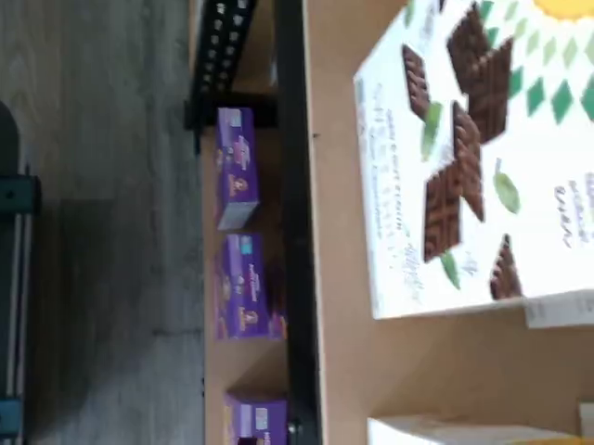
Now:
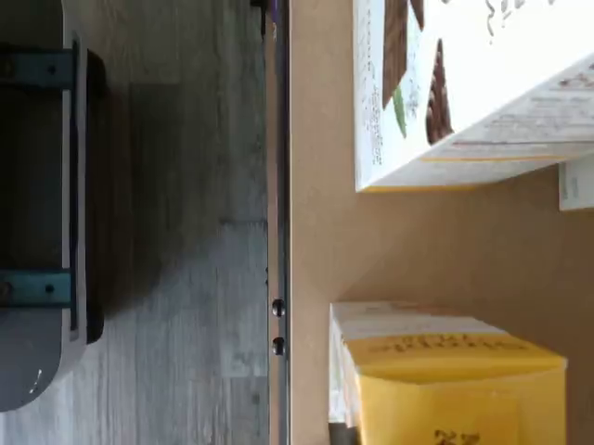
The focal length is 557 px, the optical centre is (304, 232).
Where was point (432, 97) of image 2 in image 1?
[498, 270]
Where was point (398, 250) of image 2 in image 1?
[411, 368]
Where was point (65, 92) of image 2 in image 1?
[18, 215]
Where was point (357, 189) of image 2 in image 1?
[377, 316]
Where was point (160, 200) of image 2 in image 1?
[89, 315]
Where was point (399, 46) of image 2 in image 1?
[449, 224]
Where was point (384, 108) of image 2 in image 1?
[426, 262]
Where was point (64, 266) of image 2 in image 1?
[8, 392]
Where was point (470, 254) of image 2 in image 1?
[466, 368]
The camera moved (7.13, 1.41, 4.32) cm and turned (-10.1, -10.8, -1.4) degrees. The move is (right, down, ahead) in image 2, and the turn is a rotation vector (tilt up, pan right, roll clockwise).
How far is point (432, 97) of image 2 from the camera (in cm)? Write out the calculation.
Match in image 1: (498, 270)
Lens distortion: small
Corrected for the turn = (498, 270) rotated by (10.1, 10.8, 1.4) degrees = (627, 177)
Shift in x = 627 − 432 = 195 px
Pixels from centre = 627 − 304 = 323 px
Depth = (focal length × move right − pixels from centre × move ahead) ÷ shift = (557 × 7.13 − 323 × 4.32) ÷ 195 = (3971.41 − 1395.36) ÷ 195 = 2576.05 ÷ 195 = 13.2 cm
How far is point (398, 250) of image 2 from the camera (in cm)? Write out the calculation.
Match in image 1: (411, 368)
Lens distortion: small
Corrected for the turn = (411, 368) rotated by (10.1, 10.8, 1.4) degrees = (518, 276)
Shift in x = 518 − 398 = 120 px
Pixels from centre = 518 − 304 = 214 px
Depth = (focal length × move right − pixels from centre × move ahead) ÷ shift = (557 × 7.13 − 214 × 4.32) ÷ 120 = (3971.41 − 924.48) ÷ 120 = 3046.93 ÷ 120 = 25.4 cm
